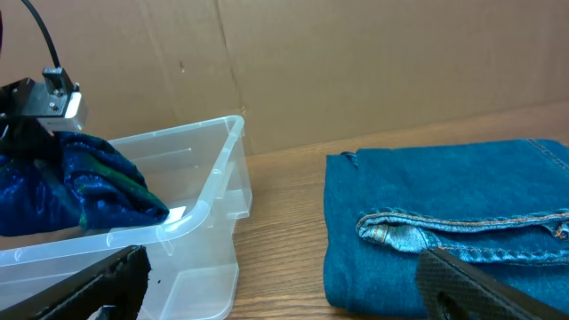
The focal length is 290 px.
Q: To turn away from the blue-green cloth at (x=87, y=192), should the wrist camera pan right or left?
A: right
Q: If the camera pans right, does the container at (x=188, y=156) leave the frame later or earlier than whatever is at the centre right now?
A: earlier
